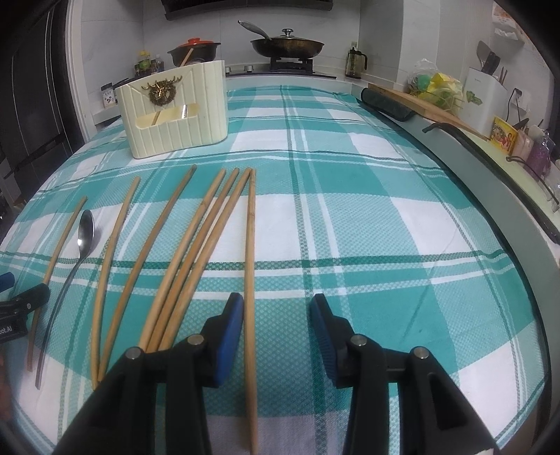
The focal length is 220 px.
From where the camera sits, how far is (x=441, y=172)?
0.248 m

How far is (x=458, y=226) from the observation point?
168mm

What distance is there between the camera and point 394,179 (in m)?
0.217

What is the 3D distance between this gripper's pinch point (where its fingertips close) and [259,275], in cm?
2.0

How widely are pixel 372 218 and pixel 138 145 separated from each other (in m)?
0.313

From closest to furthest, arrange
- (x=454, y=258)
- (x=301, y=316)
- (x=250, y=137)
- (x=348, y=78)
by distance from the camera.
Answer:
(x=301, y=316)
(x=454, y=258)
(x=250, y=137)
(x=348, y=78)

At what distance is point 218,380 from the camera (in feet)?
0.198

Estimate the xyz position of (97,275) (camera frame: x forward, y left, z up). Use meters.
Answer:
(0.127, 0.142, -0.026)

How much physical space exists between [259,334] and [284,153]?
21.0 cm

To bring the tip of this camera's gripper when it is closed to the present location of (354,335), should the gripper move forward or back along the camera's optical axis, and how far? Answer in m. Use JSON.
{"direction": "back", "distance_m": 0.052}

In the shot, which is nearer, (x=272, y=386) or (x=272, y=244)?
(x=272, y=386)

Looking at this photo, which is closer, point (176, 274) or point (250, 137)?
point (176, 274)

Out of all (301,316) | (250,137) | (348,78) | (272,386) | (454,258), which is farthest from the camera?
(348,78)

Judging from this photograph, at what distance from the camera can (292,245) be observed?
15.2 cm

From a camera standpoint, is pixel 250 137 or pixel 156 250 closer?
pixel 156 250

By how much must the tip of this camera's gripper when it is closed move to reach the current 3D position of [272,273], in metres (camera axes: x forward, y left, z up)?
(0.007, 0.004, 0.017)

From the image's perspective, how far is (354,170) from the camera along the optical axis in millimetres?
224

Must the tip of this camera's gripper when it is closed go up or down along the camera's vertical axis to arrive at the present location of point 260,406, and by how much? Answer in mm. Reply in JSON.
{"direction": "down", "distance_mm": 44}

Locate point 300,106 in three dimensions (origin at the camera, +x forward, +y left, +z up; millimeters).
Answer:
(420, -57, 310)

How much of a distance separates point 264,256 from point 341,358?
91mm

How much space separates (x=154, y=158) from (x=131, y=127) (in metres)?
0.061

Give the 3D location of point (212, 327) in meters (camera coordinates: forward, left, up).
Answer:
(0.083, 0.027, -0.036)

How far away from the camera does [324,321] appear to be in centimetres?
8.8

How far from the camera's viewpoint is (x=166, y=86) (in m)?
0.190

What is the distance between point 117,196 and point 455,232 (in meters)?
0.368

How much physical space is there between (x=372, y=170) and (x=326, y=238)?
132mm

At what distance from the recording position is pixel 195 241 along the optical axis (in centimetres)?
14.9
